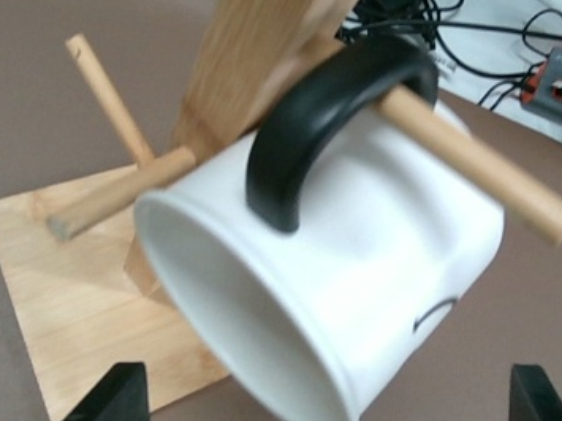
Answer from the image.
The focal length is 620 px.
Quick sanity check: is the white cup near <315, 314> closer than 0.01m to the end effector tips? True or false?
False.
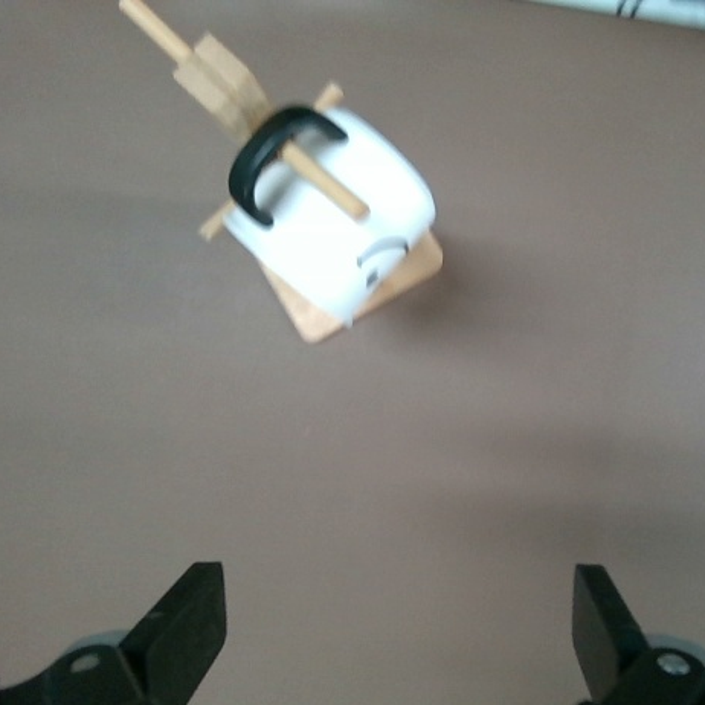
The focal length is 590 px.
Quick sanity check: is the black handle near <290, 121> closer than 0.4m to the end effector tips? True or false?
True.
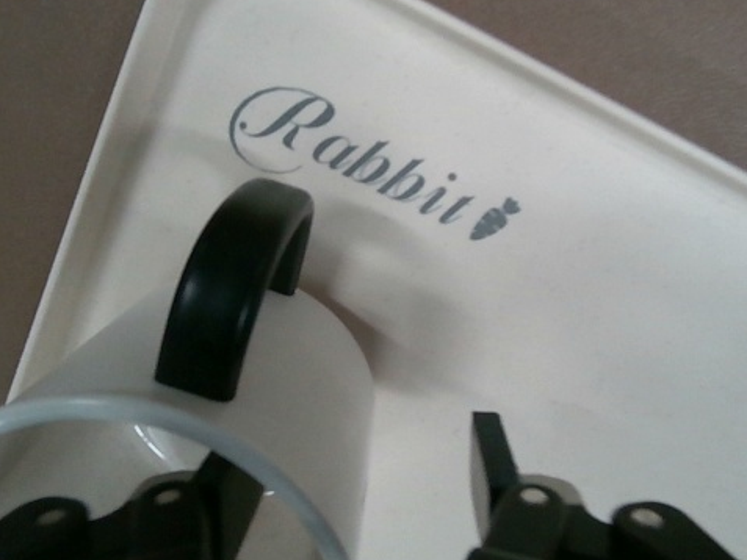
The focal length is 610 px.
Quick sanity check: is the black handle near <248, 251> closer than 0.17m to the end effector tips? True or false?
True.
